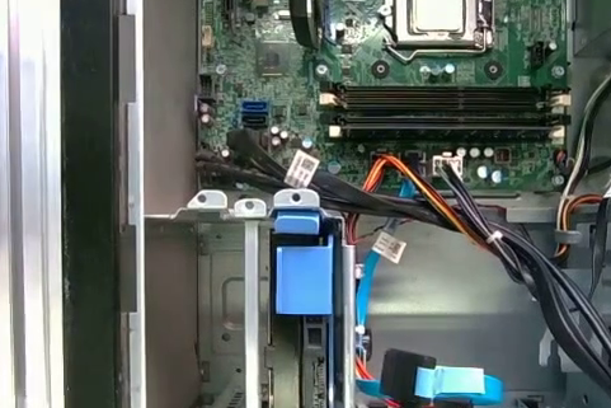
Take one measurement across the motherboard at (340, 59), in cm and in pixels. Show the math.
Actual size ~ 24.4 cm
Opposite edges: (201, 59), (567, 59)
Apparent size = 567 - 201 = 366 px
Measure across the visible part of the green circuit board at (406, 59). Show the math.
Actual size ~ 24.4 cm
Opposite edges: (201, 59), (567, 59)
Apparent size = 567 - 201 = 366 px
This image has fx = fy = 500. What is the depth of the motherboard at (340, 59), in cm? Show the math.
Depth = focal length * actual size / apparent size = 500 * 24.4 / 366 = 33.3 cm
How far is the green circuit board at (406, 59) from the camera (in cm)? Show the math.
Depth = focal length * actual size / apparent size = 500 * 24.4 / 366 = 33.3 cm
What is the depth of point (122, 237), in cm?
18.1
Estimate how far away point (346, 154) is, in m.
0.33
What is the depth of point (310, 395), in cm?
19.9
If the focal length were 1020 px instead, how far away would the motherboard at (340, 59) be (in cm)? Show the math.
Depth = focal length * actual size / apparent size = 1020 * 24.4 / 366 = 68.0 cm
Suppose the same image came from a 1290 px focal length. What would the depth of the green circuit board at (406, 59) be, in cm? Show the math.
Depth = focal length * actual size / apparent size = 1290 * 24.4 / 366 = 86.0 cm
